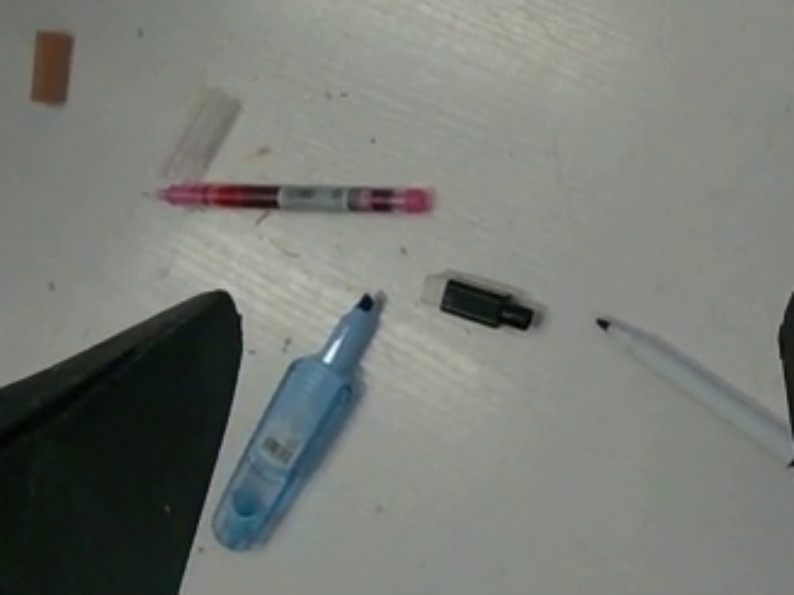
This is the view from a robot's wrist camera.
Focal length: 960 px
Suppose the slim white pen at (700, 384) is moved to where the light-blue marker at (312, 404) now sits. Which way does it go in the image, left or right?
Left
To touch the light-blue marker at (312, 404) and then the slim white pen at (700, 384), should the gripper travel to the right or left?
Right
